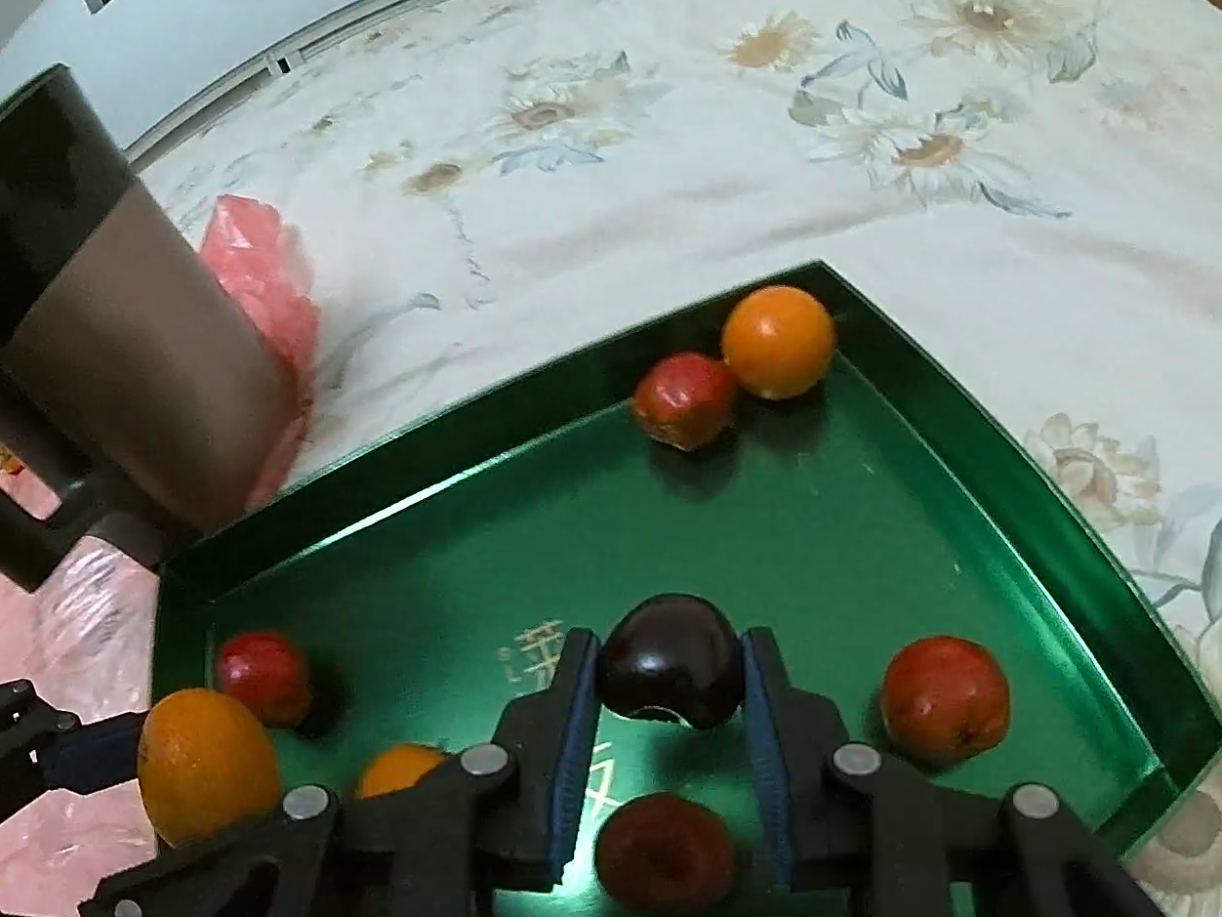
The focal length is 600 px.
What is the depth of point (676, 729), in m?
0.15
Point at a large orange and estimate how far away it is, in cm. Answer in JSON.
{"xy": [780, 334], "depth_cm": 19.4}
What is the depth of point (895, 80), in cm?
32.8
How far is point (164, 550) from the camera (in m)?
0.20
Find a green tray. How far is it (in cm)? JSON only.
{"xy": [867, 515], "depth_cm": 18.4}
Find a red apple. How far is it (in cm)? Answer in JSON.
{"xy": [259, 669], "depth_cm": 14.9}
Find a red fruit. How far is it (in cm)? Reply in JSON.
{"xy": [942, 690], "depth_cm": 12.3}
